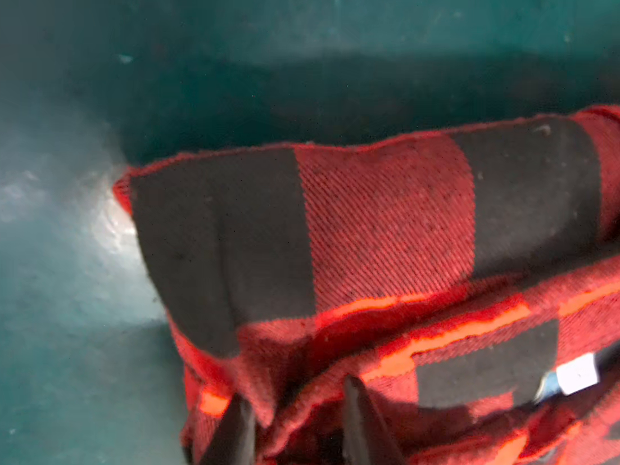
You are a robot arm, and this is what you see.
What's the camera depth reading for the spot at pixel (458, 220)? (Unit: millimeters)
Answer:
80mm
Need to know the nearer one: the white neck label at (576, 374) or the spot at pixel (333, 213).
Answer:
the spot at pixel (333, 213)
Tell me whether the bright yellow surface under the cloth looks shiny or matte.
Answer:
It looks shiny, but it's dark green, not yellow.
what depth is the spot at pixel (336, 167) at
(Unit: millimeters)
Answer:
76mm
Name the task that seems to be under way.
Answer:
Handling or folding checkered fabric
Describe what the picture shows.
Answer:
A red and black checkered cloth item with a small white tag lies bunched on a shiny dark green surface, with dark gripper tips at the bottom edge.
Quick one: depth of the spot at pixel (109, 345)? (Unit: millimeters)
Answer:
119mm
